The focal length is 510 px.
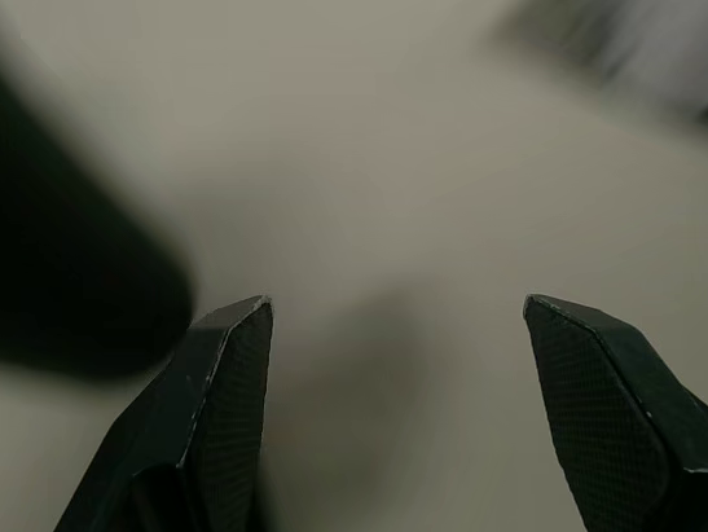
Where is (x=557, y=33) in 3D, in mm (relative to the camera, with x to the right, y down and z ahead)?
(78, -90, 196)

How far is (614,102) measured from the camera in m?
0.180

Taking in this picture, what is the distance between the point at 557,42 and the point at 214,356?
0.607ft

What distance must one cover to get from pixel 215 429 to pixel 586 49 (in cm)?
19.2

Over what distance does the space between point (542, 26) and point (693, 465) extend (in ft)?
0.609

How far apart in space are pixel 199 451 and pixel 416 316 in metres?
0.086

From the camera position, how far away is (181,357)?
70 millimetres

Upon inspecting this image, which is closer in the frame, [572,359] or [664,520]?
[664,520]

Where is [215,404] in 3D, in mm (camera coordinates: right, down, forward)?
(-18, 18, 67)

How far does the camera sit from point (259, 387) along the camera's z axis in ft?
0.294

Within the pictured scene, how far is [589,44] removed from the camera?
0.191m

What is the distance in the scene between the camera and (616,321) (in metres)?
0.079

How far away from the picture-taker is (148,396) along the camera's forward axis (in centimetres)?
6.6

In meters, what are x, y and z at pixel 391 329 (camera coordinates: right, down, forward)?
(0.010, 0.017, 0.138)

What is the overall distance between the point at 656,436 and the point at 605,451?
11mm

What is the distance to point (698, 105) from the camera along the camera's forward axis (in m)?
0.175

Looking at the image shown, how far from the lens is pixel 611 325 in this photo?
7.7 centimetres

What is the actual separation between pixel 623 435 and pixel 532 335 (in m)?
0.038

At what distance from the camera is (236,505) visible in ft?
0.233
